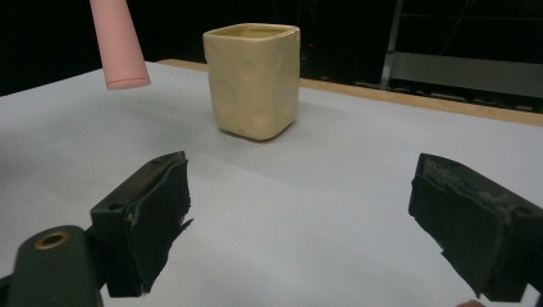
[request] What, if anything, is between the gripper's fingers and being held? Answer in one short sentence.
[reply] The gripper isn't holding anything.
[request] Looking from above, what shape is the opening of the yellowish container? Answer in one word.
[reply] Square
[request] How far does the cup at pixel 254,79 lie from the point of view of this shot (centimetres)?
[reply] Roughly 26.7 cm.
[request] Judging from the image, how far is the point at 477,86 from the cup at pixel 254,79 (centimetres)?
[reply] I'd say 160.5 cm.
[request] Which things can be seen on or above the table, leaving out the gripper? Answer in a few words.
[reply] A cream cup and a pink cylindrical object
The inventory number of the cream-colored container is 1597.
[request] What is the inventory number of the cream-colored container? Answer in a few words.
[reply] Number 1597
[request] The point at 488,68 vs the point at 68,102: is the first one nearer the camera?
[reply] nope
